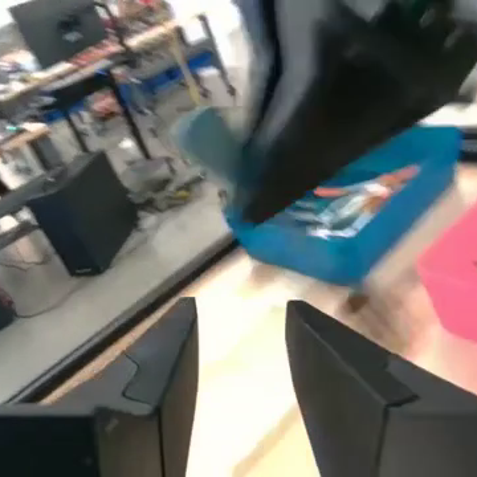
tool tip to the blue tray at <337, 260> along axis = 30 centimetres
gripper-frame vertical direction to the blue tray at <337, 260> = down
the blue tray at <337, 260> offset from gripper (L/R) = 12 centimetres right
